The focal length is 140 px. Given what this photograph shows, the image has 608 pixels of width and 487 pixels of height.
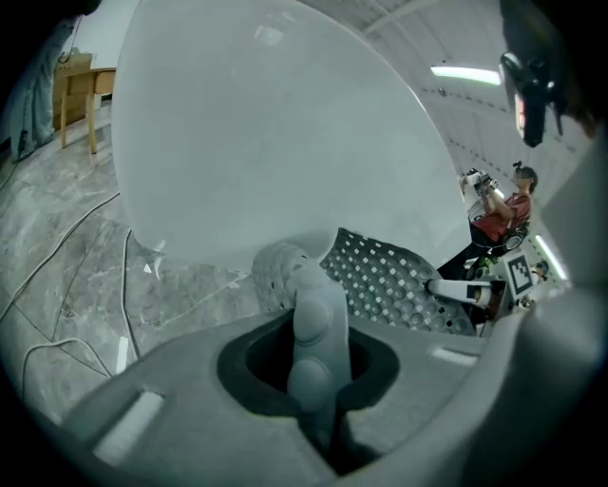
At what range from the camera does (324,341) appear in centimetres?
7.6

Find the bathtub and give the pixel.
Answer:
(275, 124)

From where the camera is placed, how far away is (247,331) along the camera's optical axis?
0.072m

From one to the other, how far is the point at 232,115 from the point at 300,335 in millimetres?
255

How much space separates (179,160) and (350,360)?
0.320 m

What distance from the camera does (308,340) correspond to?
0.079m

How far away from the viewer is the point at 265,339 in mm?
72

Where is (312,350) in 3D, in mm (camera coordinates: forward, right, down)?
(76, 5, 68)

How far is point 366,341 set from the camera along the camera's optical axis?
0.208 feet

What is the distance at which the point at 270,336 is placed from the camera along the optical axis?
0.244 feet

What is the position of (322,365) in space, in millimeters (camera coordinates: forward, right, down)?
(70, 11, 75)

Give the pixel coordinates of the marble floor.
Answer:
(190,290)

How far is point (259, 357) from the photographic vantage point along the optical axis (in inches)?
2.63

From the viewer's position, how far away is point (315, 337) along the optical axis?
0.256ft
